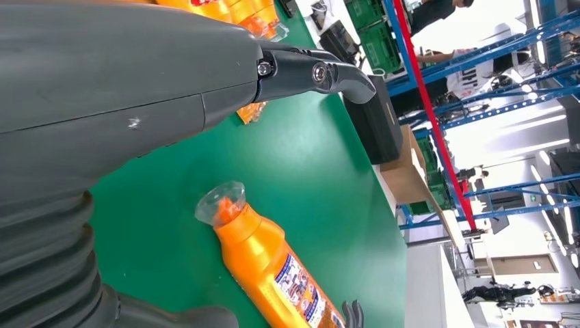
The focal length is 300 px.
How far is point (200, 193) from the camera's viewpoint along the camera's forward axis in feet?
1.128

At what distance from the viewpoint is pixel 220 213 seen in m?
0.319
